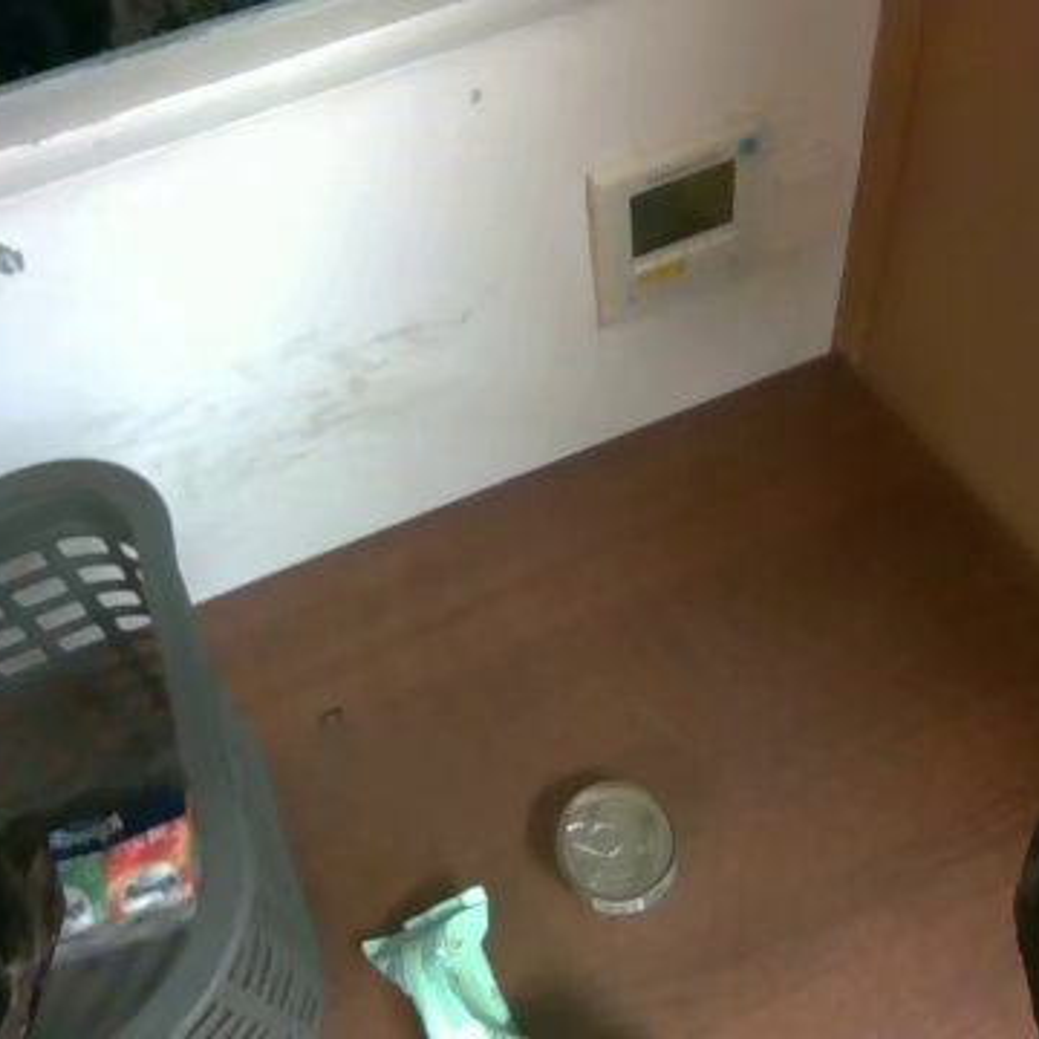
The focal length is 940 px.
- please estimate depth for the small round tin can near (x=616, y=841)
(Unit: meters)
- Estimated at 0.582 m.
- please estimate depth for the pale green packet near (x=428, y=956)
(Unit: meters)
- Estimated at 0.535 m.
- Let's figure out how wide the small round tin can near (x=616, y=841) is. (Unit: meters)
- Approximately 0.071 m.
